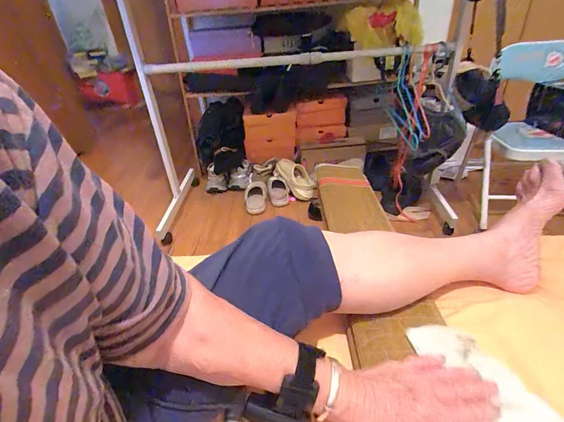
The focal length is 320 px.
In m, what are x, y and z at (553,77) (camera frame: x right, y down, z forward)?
(0.862, -0.423, 1.003)

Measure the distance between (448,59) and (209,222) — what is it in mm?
1124

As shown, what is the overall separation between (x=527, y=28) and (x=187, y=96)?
1.492 metres

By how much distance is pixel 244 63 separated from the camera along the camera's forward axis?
3.196ft

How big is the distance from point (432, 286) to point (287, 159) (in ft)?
3.126

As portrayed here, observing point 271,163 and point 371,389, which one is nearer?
point 371,389

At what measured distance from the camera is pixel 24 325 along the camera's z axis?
0.498 feet

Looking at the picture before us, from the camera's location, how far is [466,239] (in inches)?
19.89

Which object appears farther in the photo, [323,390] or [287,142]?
[287,142]

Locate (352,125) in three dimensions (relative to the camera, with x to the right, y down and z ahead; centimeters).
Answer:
(31.6, -37.9, 140.8)

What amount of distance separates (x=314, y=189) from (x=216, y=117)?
57.4cm

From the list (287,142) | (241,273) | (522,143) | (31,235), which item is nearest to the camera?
(31,235)

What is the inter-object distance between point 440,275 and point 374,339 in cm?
15.7

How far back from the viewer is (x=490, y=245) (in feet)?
1.639

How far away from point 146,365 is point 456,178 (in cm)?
135.8

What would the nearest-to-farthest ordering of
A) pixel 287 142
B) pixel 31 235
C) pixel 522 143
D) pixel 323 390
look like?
pixel 31 235 < pixel 323 390 < pixel 522 143 < pixel 287 142

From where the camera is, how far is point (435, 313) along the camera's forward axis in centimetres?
45.2

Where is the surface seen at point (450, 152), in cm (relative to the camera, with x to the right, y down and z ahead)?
(48.9, -16.9, 91.7)

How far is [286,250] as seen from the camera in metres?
0.378

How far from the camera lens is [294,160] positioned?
4.491ft

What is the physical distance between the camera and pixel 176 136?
4.823 feet

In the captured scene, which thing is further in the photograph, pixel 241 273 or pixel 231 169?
pixel 231 169

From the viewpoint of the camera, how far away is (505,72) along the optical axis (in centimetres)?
104.0
